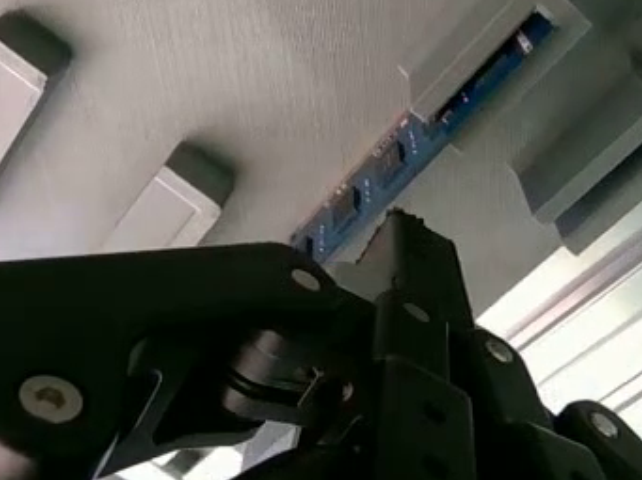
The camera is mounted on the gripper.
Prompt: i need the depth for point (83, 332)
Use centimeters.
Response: 8.8 cm

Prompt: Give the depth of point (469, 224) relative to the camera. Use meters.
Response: 0.190 m

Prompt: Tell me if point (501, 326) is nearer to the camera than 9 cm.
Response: No

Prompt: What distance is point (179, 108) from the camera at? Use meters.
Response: 0.182 m

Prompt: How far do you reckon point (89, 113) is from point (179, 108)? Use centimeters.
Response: 2.2 cm

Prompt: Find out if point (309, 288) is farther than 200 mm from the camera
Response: No

